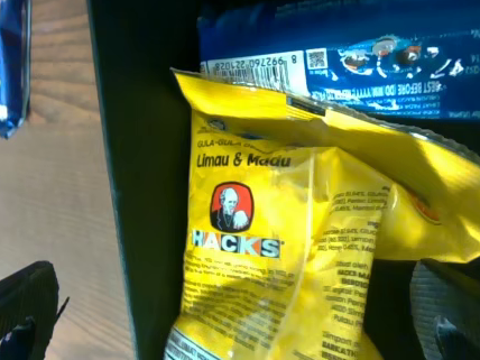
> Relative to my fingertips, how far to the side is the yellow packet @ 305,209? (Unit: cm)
The sideways correction needed to align the end effector with the yellow packet @ 305,209 is 2.3 centimetres right.
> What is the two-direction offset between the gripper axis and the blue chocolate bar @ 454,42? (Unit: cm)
The sideways and vertical offset from the gripper's axis to the blue chocolate bar @ 454,42 is 5.8 centimetres right and 5.9 centimetres up.
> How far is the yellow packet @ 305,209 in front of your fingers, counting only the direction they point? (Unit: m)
Depth-wise, along the approach, the yellow packet @ 305,209 lies in front of the fingers by 0.021 metres.
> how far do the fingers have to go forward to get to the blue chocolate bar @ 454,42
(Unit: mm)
The approach-axis offset between the TCP and the blue chocolate bar @ 454,42 is 25 millimetres.
